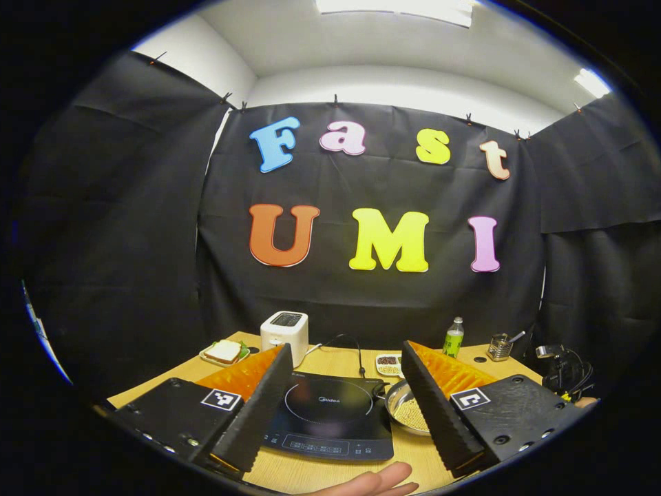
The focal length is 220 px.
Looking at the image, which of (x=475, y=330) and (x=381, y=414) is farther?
(x=475, y=330)

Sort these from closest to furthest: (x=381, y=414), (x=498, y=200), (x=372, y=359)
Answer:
1. (x=381, y=414)
2. (x=372, y=359)
3. (x=498, y=200)

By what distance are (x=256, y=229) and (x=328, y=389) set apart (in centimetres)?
74.6

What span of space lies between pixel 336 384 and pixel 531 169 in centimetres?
147.1

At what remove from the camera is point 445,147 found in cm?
90.2

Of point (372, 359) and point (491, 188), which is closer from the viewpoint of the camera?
point (372, 359)

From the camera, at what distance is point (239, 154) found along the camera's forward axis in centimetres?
96.5

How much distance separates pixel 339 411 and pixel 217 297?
30.60 inches

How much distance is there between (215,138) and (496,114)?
180.6cm

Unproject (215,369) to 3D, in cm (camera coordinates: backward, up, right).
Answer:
(-46.0, -37.2, -32.8)

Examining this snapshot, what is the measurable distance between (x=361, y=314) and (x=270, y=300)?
37.9 centimetres

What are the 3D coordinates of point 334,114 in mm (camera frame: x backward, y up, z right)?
(-966, 796, 2)

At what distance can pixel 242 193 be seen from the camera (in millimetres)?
941

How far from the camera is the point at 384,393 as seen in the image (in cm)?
40.1

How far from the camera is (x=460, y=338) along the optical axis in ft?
1.77

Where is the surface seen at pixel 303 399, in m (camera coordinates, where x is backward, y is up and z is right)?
(-0.369, -0.371, -0.070)

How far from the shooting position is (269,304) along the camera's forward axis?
87.1cm

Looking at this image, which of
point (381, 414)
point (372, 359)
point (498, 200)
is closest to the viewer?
point (381, 414)

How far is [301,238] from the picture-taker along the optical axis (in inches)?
35.56

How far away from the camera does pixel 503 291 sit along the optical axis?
0.78 metres

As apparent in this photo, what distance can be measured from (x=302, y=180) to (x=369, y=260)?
0.49m

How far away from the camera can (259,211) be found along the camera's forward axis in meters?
0.92

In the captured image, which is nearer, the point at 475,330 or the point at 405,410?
the point at 405,410
